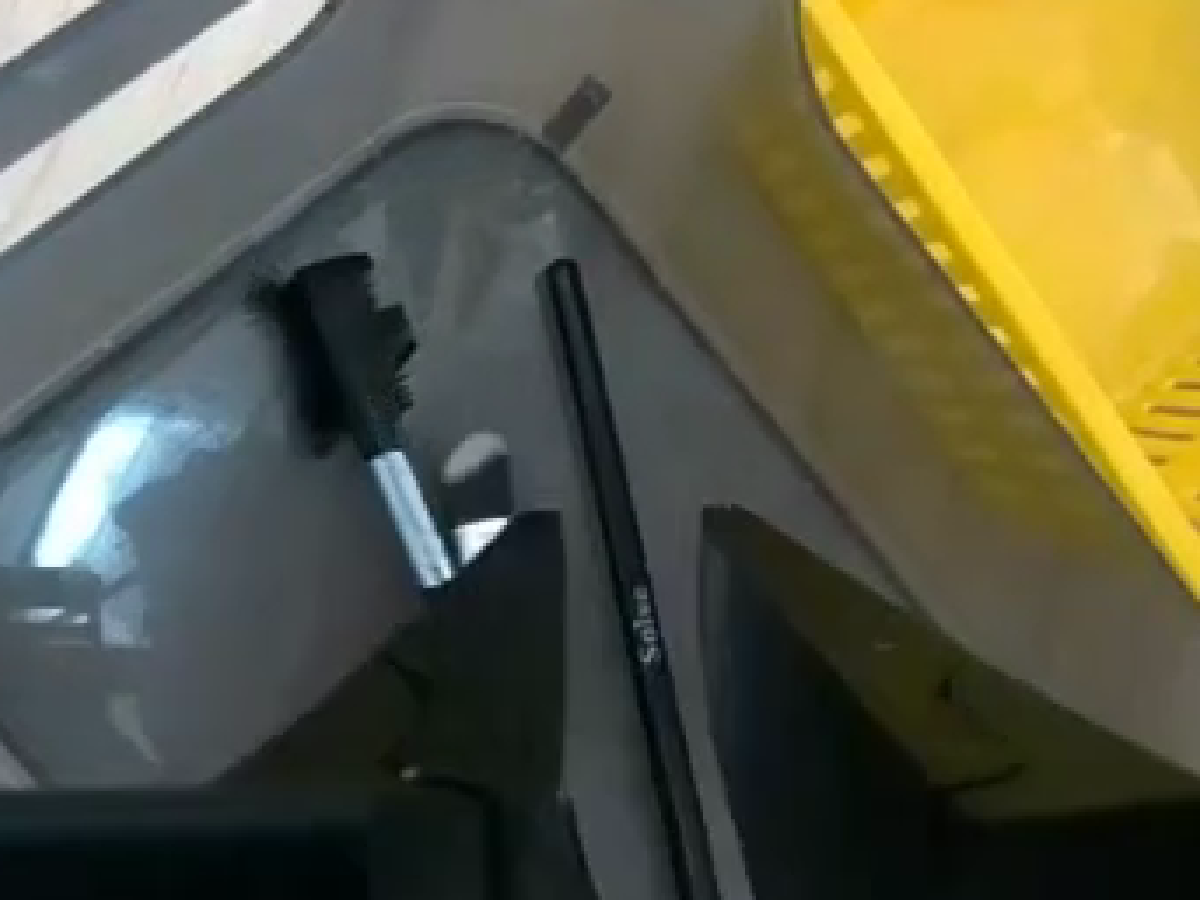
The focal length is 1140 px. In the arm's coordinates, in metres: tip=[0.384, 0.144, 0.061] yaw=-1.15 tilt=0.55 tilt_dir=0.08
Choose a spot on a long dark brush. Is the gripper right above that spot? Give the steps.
Long dark brush: pixel (579, 393)
Spot straight below the gripper: (519, 564)
Error right in the image ≈ 0.010 m
Error up in the image ≈ 0.027 m
Image right, in the arm's axes = (cos(yaw), sin(yaw)) = (cos(-1.15), sin(-1.15)) = (0.408, -0.913)
Image up, in the arm's axes = (-sin(yaw), cos(yaw)) = (0.913, 0.408)
Move = error right × image right + error up × image up = 0.010 × (0.408, -0.913) + 0.027 × (0.913, 0.408) = (0.029, 0.002) m
Goal = tip + move = (0.384, 0.144) + (0.029, 0.002) = (0.413, 0.146) m
Distance to move = √(0.029² + 0.002²) = 0.029 m
Lined up (within 0.02 m)? 0.029 ≥ 0.02, so no
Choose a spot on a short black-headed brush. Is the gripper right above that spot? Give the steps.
Short black-headed brush: pixel (355, 358)
Spot straight below the gripper: (519, 564)
Error right in the image ≈ -0.026 m
Error up in the image ≈ 0.030 m
Image right, in the arm's axes = (cos(yaw), sin(yaw)) = (cos(-1.15), sin(-1.15)) = (0.408, -0.913)
Image up, in the arm's axes = (-sin(yaw), cos(yaw)) = (0.913, 0.408)
Move = error right × image right + error up × image up = -0.026 × (0.408, -0.913) + 0.030 × (0.913, 0.408) = (0.017, 0.036) m
Goal = tip + move = (0.384, 0.144) + (0.017, 0.036) = (0.401, 0.180) m
Distance to move = √(0.017² + 0.036²) = 0.040 m
Lined up (within 0.02 m)? 0.040 ≥ 0.02, so no
